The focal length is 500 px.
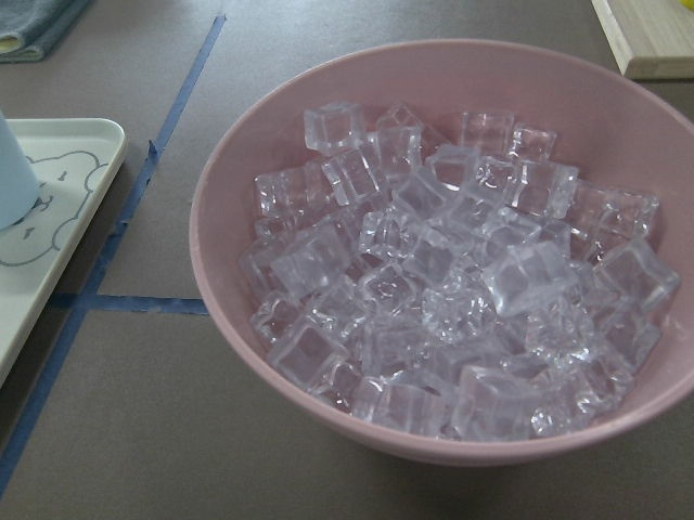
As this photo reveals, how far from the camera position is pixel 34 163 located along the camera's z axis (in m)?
0.366

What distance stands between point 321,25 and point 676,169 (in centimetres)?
34.4

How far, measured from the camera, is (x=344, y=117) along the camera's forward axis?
0.809ft

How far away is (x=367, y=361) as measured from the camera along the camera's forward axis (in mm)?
193

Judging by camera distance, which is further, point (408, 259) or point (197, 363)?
point (197, 363)

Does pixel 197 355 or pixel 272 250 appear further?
pixel 197 355

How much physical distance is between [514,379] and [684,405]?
10.8 cm

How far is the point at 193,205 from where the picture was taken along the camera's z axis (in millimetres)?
195

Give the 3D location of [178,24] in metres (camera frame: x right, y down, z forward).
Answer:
(-0.161, -0.228, 0.481)

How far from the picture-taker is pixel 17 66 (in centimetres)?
45.7

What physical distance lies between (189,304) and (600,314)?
206mm

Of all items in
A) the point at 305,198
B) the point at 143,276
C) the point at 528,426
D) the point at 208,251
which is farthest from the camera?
the point at 143,276

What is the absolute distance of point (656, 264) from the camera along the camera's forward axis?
0.202 meters

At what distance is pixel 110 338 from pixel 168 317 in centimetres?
3.2

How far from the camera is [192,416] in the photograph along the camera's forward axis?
0.243 meters

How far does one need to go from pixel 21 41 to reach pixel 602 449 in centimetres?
54.8

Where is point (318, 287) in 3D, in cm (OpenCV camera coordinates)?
(-1.2, 1.0, 21.2)

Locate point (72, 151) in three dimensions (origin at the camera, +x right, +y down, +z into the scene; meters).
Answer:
(-0.203, -0.083, 0.371)

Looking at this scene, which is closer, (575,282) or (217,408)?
(575,282)

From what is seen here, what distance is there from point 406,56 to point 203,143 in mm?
181

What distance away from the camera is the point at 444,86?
9.96 inches

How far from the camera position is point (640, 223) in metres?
0.218

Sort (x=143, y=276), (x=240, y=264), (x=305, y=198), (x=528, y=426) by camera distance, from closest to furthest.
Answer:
(x=528, y=426), (x=240, y=264), (x=305, y=198), (x=143, y=276)
